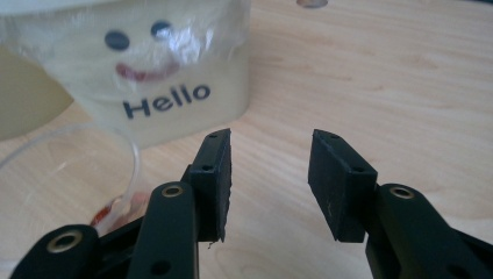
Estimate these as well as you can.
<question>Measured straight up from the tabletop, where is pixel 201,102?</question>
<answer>Roughly 1.5 inches</answer>
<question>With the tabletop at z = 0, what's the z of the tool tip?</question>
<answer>Roughly 3.7 inches</answer>
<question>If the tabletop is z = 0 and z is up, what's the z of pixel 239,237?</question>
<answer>Roughly 0.0 inches</answer>
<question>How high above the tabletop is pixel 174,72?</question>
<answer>Roughly 3.0 inches</answer>
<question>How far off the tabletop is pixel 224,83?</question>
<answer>Roughly 2.0 inches</answer>
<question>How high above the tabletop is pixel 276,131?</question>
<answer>Roughly 0.0 inches</answer>
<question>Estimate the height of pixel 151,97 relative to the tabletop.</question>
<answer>Roughly 2.3 inches</answer>
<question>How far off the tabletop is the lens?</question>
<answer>Roughly 7.3 inches</answer>
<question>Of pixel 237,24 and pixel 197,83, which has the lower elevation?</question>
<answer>Pixel 197,83</answer>
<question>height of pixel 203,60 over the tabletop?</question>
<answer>Roughly 3.1 inches</answer>
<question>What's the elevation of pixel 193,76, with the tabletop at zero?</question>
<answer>Roughly 2.6 inches</answer>
